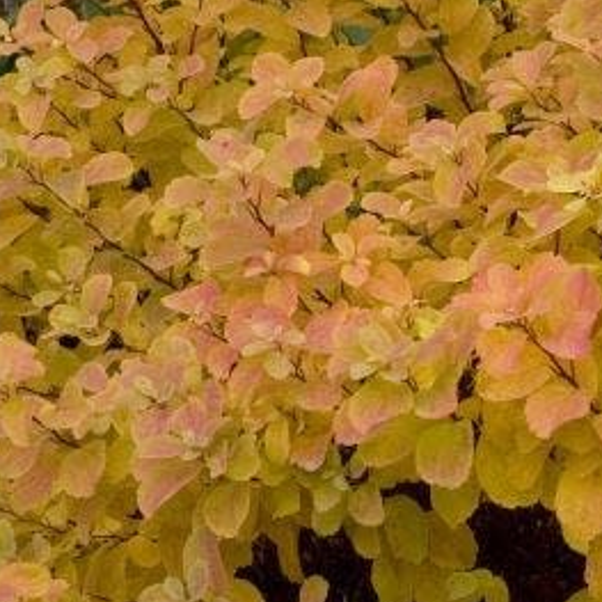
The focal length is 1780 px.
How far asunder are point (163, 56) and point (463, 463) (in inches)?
31.9

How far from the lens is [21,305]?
2066 mm

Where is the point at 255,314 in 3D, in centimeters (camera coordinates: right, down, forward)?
(-4, 1, 155)

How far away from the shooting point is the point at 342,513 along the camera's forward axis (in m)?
1.58

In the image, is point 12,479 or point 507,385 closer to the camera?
point 507,385

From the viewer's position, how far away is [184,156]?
6.85 feet

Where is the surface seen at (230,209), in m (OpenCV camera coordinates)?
(-0.07, -0.08, 1.66)

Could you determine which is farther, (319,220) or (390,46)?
(390,46)

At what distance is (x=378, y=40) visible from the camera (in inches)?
84.6

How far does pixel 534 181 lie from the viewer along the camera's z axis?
152 cm

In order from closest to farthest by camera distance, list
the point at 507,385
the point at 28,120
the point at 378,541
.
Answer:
1. the point at 507,385
2. the point at 378,541
3. the point at 28,120

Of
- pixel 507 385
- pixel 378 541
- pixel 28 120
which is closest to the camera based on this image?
pixel 507 385

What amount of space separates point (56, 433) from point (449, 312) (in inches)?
17.8

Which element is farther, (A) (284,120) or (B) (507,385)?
(A) (284,120)

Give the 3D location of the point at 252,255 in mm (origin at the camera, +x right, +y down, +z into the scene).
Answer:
(-44, -42, 1626)

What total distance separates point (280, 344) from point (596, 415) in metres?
0.27

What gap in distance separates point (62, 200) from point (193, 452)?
522 millimetres

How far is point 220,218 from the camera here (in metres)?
1.65

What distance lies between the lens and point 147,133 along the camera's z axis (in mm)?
2111

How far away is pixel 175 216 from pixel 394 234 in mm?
272

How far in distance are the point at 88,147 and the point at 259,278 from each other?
19.2 inches

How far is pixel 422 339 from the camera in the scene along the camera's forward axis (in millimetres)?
1416

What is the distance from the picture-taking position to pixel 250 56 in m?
2.21
